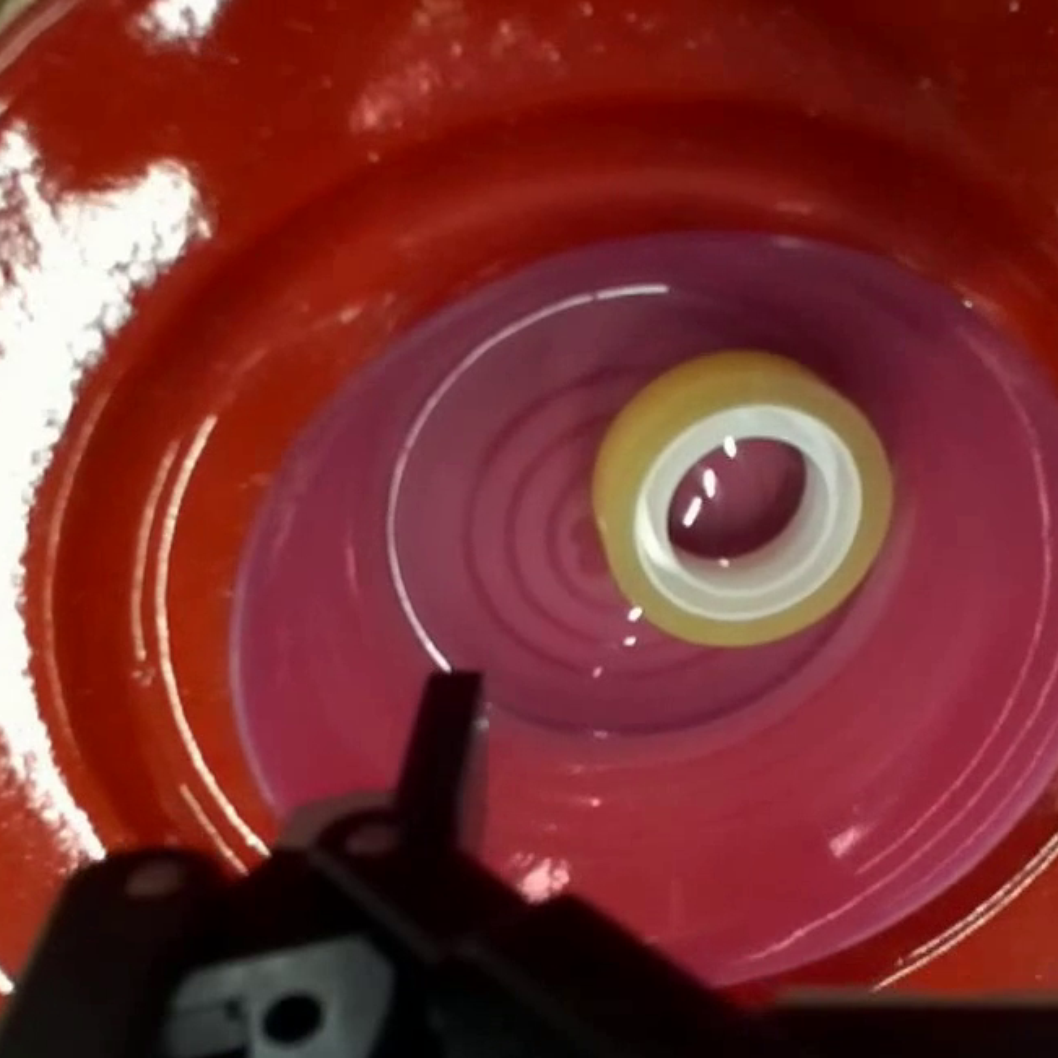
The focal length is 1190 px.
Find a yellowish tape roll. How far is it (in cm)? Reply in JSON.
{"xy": [748, 598], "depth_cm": 19.1}
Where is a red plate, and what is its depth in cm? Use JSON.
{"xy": [213, 181], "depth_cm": 15.3}
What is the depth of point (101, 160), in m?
0.15
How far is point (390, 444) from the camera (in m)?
0.19
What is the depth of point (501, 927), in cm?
9.4
